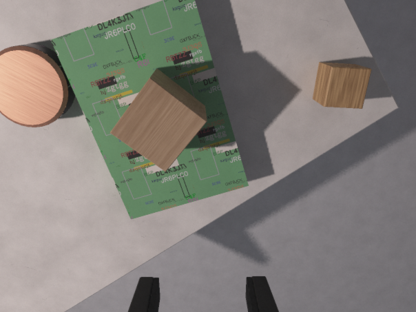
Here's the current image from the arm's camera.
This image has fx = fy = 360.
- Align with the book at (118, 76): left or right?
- left
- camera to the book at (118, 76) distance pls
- 37.1 centimeters
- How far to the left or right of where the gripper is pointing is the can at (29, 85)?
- left 17.7 centimeters
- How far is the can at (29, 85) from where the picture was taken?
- 37.1 centimeters
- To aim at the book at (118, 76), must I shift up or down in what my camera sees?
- up
